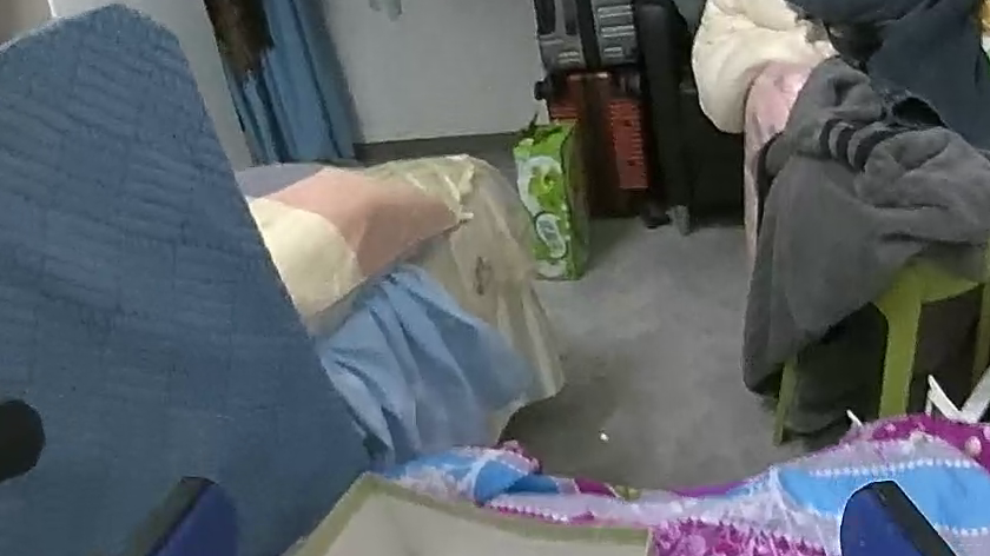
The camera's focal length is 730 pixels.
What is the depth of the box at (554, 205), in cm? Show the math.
True size ≈ 38.2 cm
Edge pixels: (544, 124), (564, 278)
Size in pixels = √((564 - 544)² + (278 - 124)²) = 155 px
Depth = focal length × true size / size in pixels = 730 × 38.2 / 155 = 179.9 cm
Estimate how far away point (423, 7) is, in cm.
247.5
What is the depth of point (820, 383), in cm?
110.3
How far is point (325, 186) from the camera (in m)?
0.782
